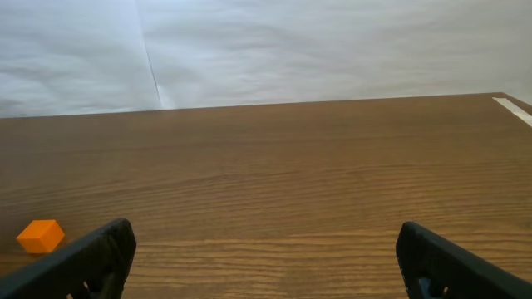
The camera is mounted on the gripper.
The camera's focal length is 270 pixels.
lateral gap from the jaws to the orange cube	left 24.9 centimetres
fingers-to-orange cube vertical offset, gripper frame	down 14.8 centimetres
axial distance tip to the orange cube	13.9 centimetres
